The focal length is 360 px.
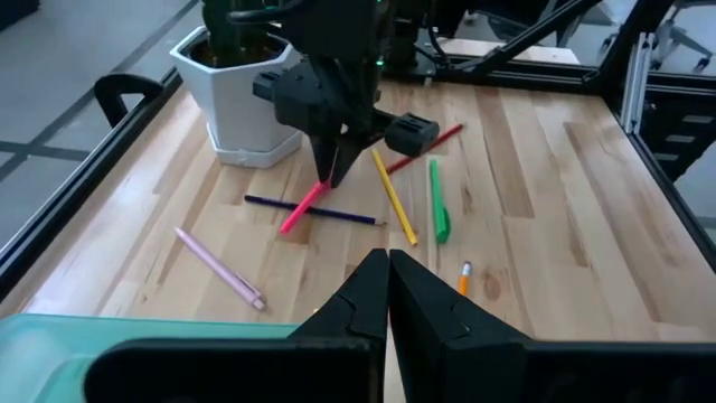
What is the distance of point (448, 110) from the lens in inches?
23.21

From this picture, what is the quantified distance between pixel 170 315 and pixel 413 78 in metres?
0.522

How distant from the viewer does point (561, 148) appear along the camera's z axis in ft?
1.755

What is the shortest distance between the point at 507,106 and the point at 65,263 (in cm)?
64.0

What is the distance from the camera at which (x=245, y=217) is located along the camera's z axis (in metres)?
0.422

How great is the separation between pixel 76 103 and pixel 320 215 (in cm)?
235.0

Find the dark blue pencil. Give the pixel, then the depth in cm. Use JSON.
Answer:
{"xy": [314, 209], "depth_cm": 43.0}

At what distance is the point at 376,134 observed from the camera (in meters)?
0.356

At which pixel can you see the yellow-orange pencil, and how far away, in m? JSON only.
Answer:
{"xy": [394, 198], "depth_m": 0.446}

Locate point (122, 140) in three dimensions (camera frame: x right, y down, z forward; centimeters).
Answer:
(-32.0, -8.6, 48.3)

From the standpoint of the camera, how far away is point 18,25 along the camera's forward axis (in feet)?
8.910

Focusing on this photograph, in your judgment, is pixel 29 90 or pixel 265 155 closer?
pixel 265 155

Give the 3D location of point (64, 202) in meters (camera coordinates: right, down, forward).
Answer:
(-0.334, -0.003, 0.405)

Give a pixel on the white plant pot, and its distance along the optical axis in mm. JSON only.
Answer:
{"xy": [241, 106], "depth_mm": 412}

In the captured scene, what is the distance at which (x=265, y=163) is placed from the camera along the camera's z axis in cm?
47.4

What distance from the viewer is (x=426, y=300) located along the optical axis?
0.238ft

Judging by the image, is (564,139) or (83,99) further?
(83,99)

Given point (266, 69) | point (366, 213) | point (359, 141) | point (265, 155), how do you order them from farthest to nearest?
point (265, 155) → point (366, 213) → point (266, 69) → point (359, 141)

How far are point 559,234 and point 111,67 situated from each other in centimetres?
285.9

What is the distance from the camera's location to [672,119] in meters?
0.641
